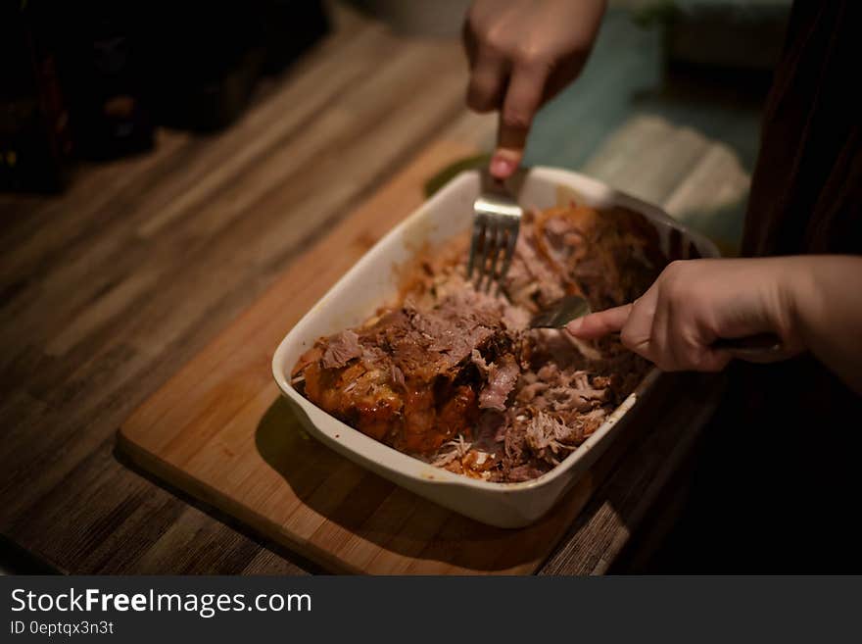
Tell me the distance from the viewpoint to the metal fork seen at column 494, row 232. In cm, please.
89.2 centimeters
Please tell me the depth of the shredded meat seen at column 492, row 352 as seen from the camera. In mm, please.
796 millimeters
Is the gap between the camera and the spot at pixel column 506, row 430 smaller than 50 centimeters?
Nope
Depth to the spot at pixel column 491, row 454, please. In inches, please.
31.1 inches
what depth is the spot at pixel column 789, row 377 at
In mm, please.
862 millimeters
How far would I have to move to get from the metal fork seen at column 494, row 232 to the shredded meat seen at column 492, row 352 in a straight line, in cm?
12.9 centimeters
